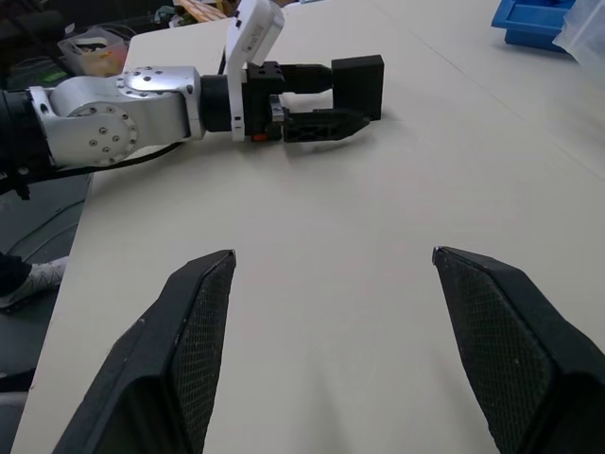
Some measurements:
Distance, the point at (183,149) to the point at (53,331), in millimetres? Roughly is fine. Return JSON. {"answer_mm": 181}
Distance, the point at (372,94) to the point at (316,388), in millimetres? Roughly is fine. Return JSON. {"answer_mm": 253}
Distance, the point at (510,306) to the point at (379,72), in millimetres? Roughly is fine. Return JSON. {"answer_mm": 291}
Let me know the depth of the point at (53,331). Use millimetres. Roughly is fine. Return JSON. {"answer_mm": 229}
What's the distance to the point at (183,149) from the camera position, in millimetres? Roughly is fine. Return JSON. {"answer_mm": 340}
